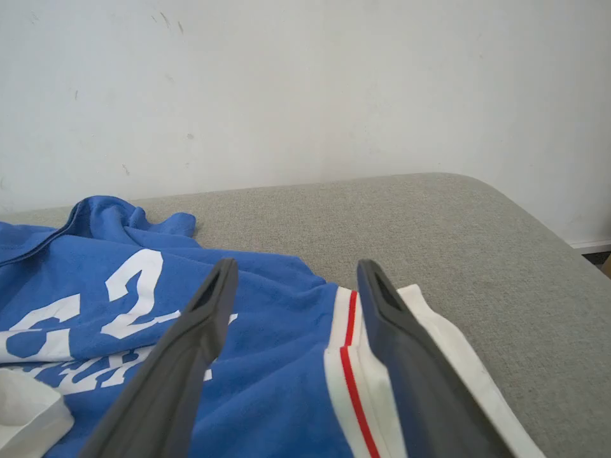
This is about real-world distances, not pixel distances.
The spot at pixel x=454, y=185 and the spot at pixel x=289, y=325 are 32.1 centimetres apart.
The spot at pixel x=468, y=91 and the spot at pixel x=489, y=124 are 7.4 centimetres apart.
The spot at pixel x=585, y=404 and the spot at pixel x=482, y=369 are 6.6 centimetres apart.
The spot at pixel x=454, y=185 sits 42.9 centimetres from the camera.
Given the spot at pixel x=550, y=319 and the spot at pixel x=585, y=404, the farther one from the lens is the spot at pixel x=550, y=319.
